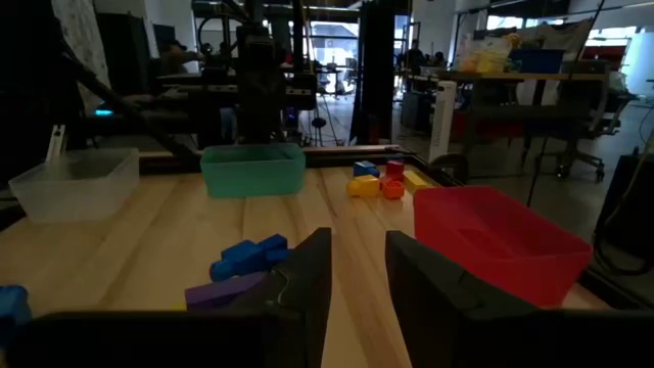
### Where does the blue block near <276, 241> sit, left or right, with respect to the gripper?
left

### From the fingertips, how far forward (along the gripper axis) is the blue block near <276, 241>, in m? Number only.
0.248

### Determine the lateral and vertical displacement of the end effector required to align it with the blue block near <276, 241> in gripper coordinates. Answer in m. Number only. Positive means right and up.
[-0.074, -0.144]

